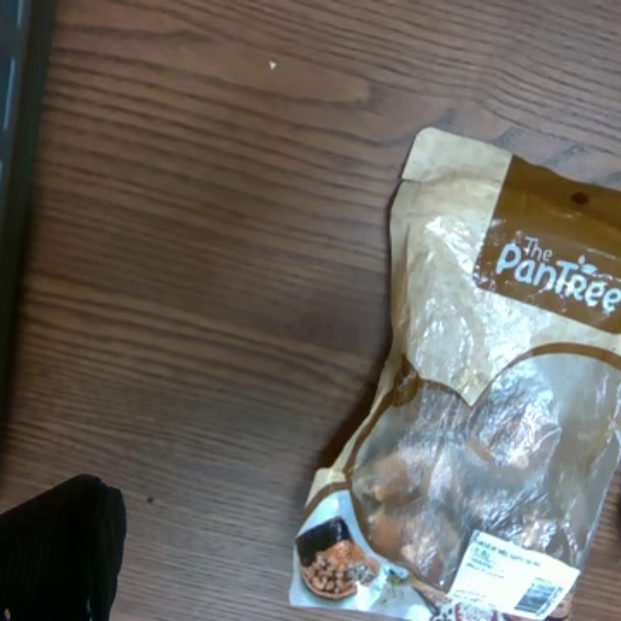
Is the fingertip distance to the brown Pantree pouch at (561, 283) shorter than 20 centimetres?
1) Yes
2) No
1) Yes
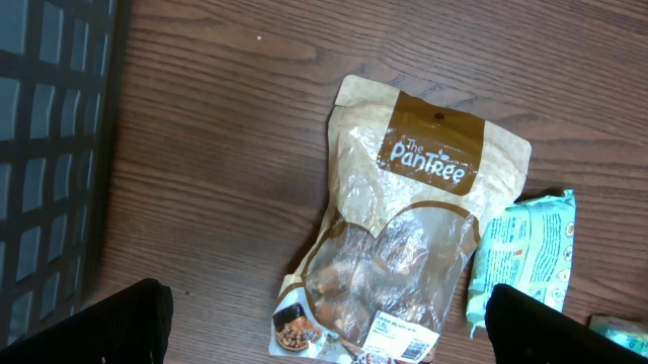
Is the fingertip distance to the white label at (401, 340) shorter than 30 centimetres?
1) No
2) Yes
2) Yes
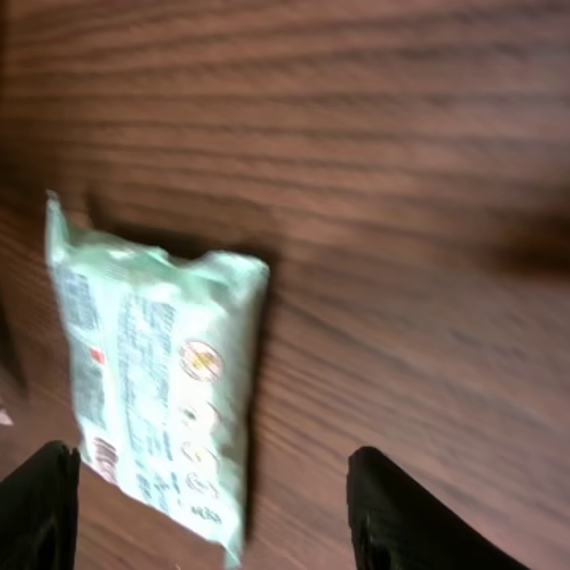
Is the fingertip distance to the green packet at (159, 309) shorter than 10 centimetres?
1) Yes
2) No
1) Yes
